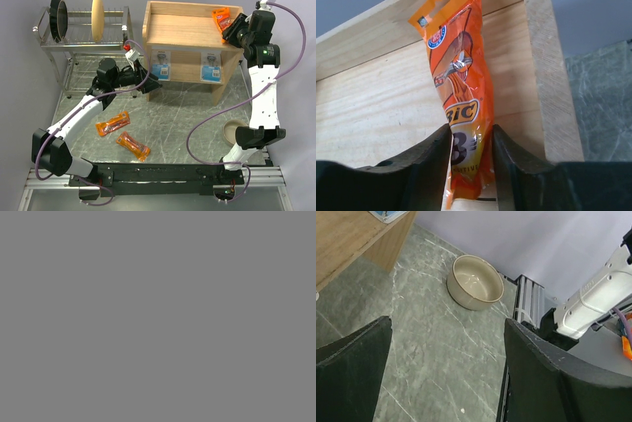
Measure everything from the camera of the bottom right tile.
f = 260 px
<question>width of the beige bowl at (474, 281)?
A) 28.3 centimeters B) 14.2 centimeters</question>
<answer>B)</answer>
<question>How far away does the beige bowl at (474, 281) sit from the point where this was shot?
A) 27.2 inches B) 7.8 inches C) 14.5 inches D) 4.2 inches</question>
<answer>A)</answer>
